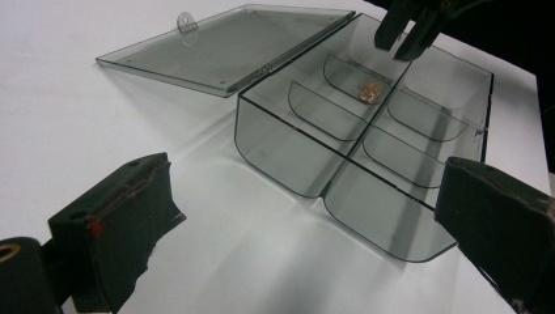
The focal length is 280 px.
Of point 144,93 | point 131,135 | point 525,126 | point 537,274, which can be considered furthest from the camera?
point 525,126

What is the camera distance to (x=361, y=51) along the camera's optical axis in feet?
0.886

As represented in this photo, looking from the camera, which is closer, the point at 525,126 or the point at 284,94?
the point at 284,94

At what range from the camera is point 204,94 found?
0.206m

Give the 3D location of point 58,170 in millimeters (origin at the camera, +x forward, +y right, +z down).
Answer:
(144, -112, 7)

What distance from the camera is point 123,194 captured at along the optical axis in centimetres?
6.6

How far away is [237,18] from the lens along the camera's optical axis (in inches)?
11.69

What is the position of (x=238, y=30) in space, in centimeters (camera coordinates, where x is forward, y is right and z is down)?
(27.9, -3.7, -12.4)

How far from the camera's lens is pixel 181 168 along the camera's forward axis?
0.527ft

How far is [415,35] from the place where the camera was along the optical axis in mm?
211

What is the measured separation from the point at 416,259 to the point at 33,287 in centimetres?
14.8

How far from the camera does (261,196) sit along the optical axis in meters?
0.158

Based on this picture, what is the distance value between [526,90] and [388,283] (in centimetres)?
33.2

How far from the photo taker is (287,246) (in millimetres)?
142

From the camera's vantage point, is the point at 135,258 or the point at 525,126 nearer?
the point at 135,258

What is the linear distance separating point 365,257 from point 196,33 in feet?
0.767

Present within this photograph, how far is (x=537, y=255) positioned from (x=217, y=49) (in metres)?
0.245

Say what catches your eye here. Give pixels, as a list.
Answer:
- small coppery chain trinket (369, 92)
- clear smoky plastic compartment box (282, 153)
